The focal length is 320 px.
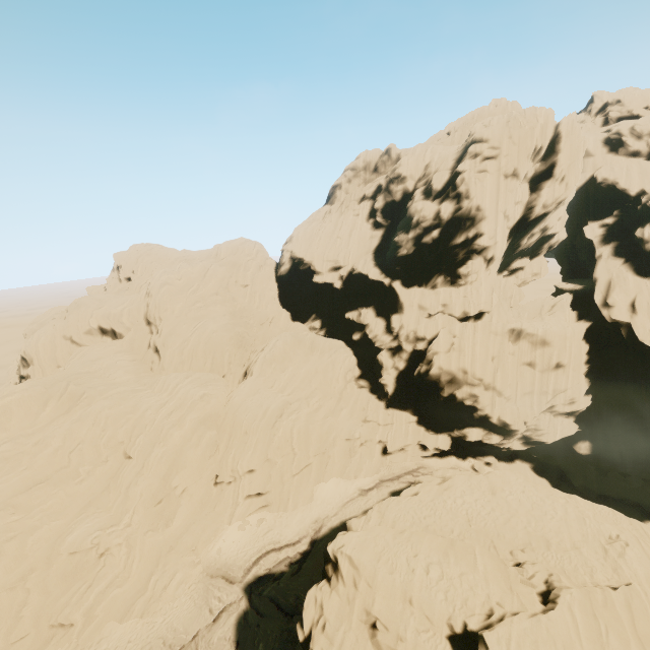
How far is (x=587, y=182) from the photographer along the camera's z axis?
4753cm

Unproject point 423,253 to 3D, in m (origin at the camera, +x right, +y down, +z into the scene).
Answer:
(12.01, -8.77, 39.81)

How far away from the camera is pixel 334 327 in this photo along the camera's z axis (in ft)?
167

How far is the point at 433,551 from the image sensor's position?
17.1m

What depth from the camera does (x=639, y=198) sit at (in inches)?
1641

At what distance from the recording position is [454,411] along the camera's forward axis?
3894 centimetres

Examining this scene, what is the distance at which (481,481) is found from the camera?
92.1ft

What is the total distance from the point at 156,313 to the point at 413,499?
38819 millimetres

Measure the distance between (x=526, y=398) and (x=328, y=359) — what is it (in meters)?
24.0

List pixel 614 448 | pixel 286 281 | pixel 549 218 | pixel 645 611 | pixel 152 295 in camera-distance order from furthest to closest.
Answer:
pixel 286 281
pixel 152 295
pixel 549 218
pixel 614 448
pixel 645 611

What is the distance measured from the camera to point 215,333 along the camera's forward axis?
142ft

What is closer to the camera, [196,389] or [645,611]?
[645,611]

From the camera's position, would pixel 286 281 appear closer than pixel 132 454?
No

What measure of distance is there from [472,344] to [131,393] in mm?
36973

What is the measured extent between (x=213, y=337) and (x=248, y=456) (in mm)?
16828

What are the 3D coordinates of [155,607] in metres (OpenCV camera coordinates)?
(-13.40, 22.41, 25.75)

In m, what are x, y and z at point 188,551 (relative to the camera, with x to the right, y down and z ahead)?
(-12.12, 20.15, 28.84)

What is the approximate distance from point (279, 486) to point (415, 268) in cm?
2984

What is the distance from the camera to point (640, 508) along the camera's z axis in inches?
1363

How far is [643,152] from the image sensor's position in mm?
44719

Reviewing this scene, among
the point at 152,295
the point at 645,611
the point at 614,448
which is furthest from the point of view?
the point at 152,295

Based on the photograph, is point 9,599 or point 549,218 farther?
point 549,218

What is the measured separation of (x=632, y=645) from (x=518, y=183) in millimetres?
37013
